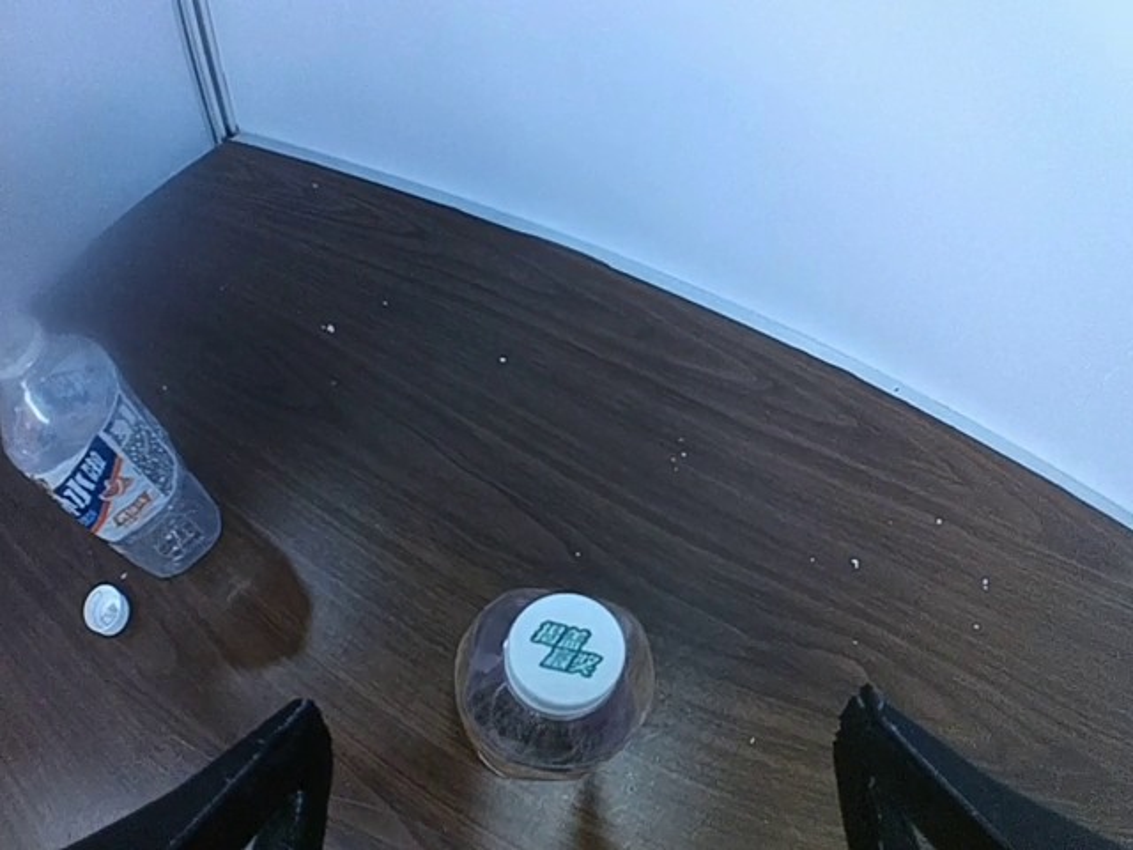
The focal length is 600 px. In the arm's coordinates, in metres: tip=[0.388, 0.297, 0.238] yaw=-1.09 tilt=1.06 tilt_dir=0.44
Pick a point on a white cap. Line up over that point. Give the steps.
White cap: at (563, 650)
Where the gripper would land: (565, 773)
Offset right in the image ≈ -0.003 m
Offset up in the image ≈ 0.027 m
Image right, in the arm's axes = (cos(yaw), sin(yaw)) = (cos(-1.09), sin(-1.09)) = (0.462, -0.887)
Image up, in the arm's axes = (-sin(yaw), cos(yaw)) = (0.887, 0.462)
Move = offset right × image right + offset up × image up = -0.003 × (0.462, -0.887) + 0.027 × (0.887, 0.462) = (0.023, 0.015) m
Goal = tip + move = (0.388, 0.297) + (0.023, 0.015) = (0.411, 0.312) m
Distance to move = √(0.023² + 0.015²) = 0.027 m
Lined up before moving (within 0.02 m)? 0.027 ≥ 0.02, so no
